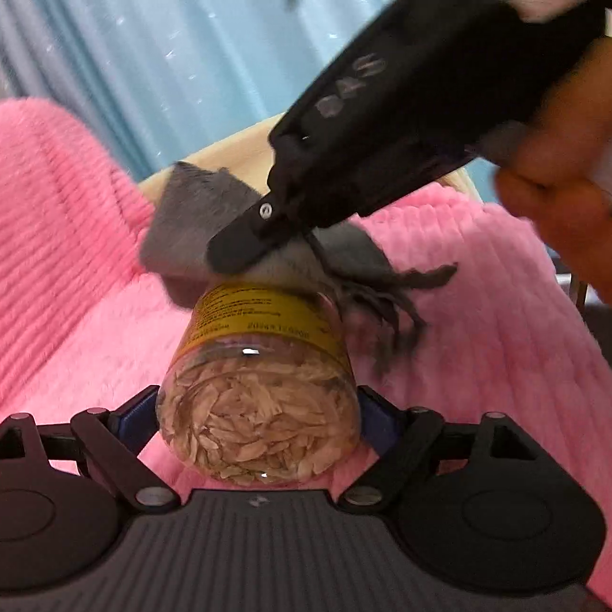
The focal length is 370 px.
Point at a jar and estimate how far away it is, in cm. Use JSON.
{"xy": [258, 397], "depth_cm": 12.0}
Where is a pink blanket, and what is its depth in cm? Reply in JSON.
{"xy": [18, 296], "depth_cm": 38.4}
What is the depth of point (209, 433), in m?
0.125
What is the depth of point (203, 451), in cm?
12.7
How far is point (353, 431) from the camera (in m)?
0.122
